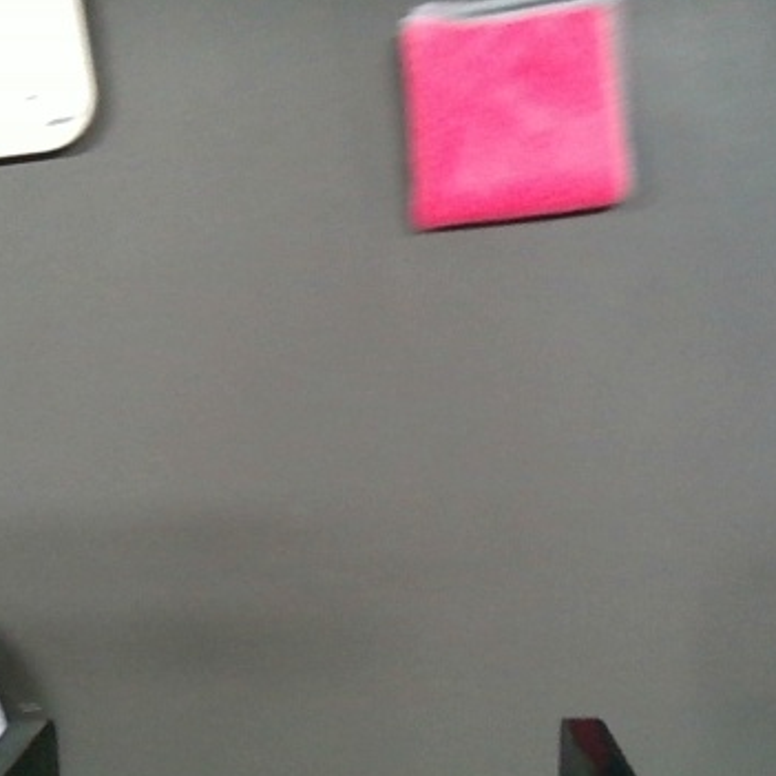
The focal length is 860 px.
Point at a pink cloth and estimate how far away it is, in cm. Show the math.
Position in the image: (516, 118)
Edges: (407, 113), (621, 98)
Size in pixels = √((621 - 407)² + (113 - 98)²) = 215 px
Physical size ≈ 12.0 cm
Depth = focal length · physical size / size in pixels = 860 · 12.0 / 215 = 48.0 cm
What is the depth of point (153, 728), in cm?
61.1
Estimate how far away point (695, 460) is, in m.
0.529
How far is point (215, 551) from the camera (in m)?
0.577
